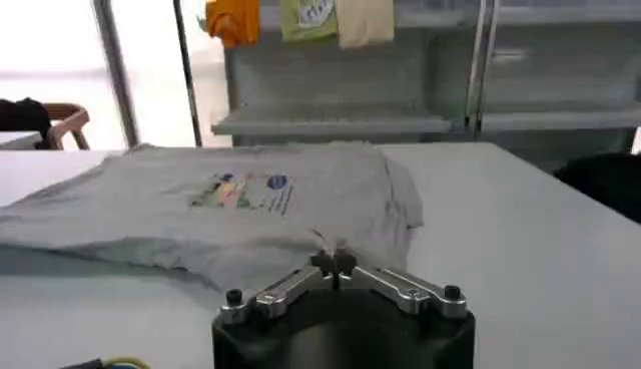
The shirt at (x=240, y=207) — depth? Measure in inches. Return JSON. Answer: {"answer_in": 16.8}
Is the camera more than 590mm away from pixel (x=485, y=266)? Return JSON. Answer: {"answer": false}
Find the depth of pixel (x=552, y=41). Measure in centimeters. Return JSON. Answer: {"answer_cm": 146.6}
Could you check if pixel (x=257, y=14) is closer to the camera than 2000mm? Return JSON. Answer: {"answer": true}
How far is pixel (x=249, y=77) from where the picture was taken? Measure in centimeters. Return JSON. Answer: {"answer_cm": 151.0}
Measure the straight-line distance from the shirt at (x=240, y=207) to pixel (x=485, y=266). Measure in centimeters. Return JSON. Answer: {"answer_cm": 29.1}
